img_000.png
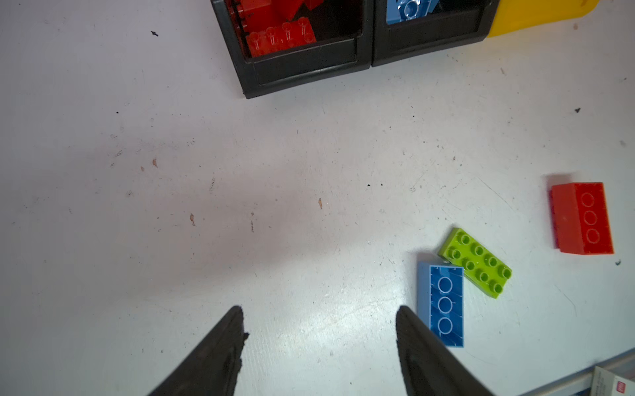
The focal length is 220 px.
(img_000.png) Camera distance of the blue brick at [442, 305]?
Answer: Depth: 0.200 metres.
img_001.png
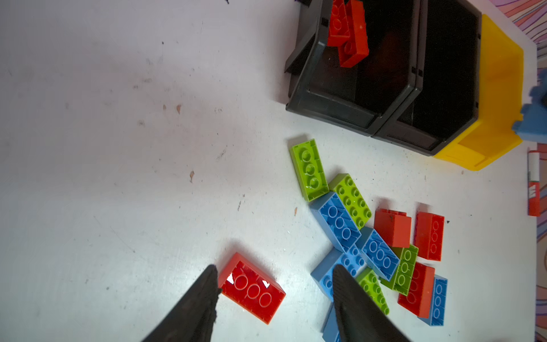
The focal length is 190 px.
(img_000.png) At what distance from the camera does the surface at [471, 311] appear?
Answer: 0.217 metres, roughly.
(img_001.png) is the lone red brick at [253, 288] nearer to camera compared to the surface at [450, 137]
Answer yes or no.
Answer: yes
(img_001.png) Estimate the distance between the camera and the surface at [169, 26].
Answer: 0.191 metres or so.
